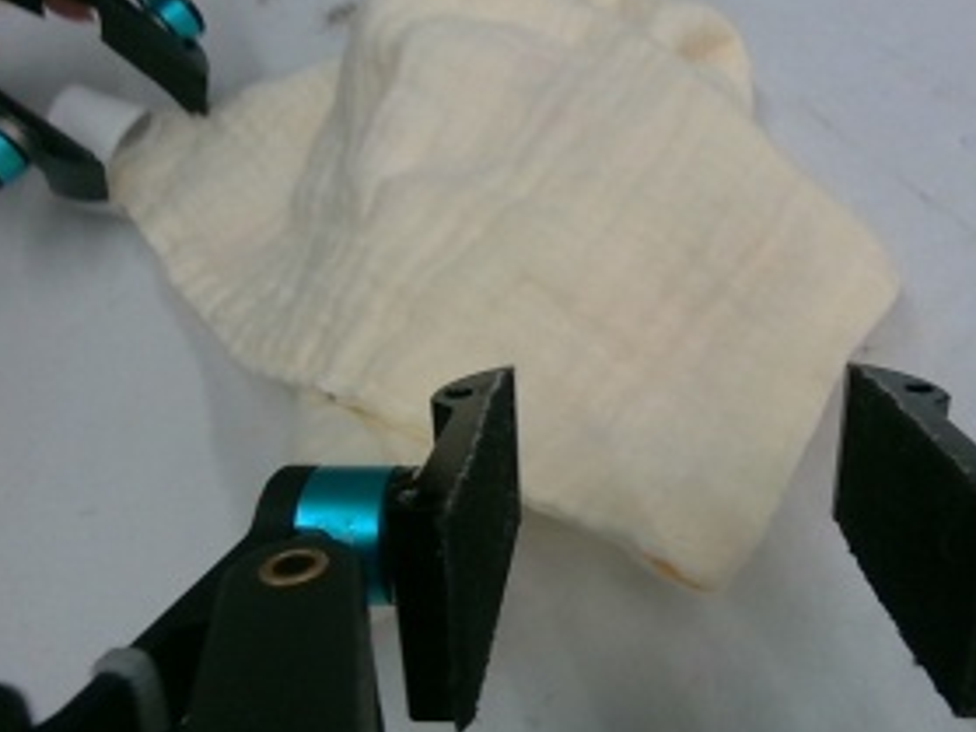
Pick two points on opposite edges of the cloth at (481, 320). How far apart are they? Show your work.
True size ≈ 13.1 cm
Opposite edges: (306, 443), (757, 129)
Size in pixels = √((757 - 306)² + (443 - 129)²) = 550 px
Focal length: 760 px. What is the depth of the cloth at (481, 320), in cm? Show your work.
Distance from the camera = focal length × true size / size in pixels = 760 × 13.1 / 550 = 18.1 cm
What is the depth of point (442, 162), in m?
0.198
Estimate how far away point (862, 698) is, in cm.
12.6
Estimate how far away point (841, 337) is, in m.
0.162
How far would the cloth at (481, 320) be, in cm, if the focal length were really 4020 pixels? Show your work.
Distance from the camera = focal length × true size / size in pixels = 4020 × 13.1 / 550 = 95.7 cm
